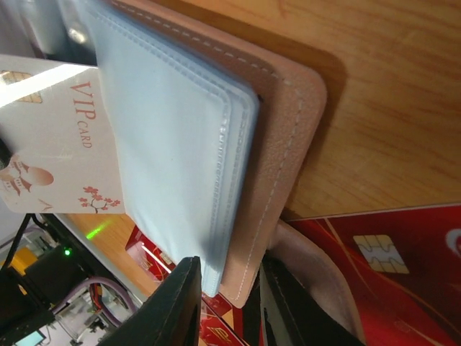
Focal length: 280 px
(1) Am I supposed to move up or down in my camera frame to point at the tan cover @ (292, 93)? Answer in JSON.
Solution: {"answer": "up"}
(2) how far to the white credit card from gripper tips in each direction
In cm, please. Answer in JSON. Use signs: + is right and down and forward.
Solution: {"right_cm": -6.5, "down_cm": -3.9, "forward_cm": 2.9}
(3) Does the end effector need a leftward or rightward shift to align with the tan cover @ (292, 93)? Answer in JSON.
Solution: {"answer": "right"}
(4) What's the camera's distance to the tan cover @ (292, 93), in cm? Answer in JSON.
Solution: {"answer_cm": 5.2}
